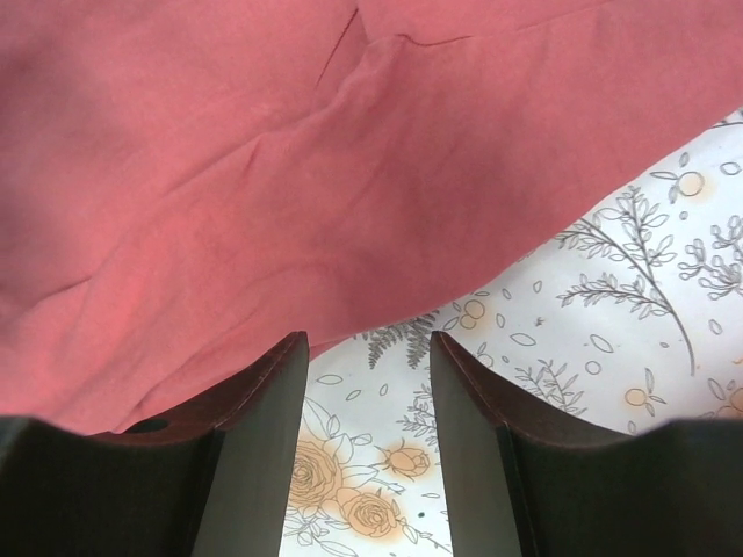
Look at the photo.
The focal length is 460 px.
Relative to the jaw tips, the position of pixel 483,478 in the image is lower.
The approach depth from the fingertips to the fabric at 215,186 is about 7 cm.
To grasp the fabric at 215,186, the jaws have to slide left.
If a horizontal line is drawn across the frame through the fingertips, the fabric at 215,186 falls above it.
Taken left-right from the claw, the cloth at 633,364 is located 11 cm to the right.
